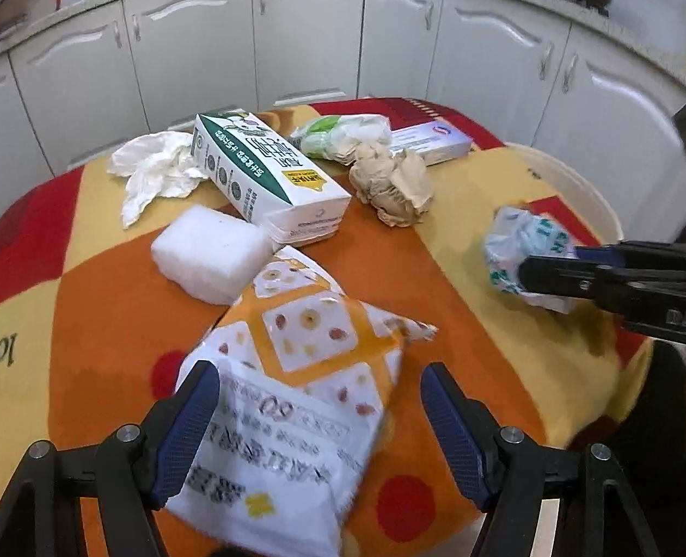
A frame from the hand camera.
* **deeper object, point x=378, y=490 vs point x=373, y=68:** point x=373, y=68
* **depth of point x=561, y=303:** 16 centimetres
* **farther one between point x=286, y=393 and point x=288, y=13:** point x=288, y=13
* **point x=87, y=236 observed depth:** 20 centimetres
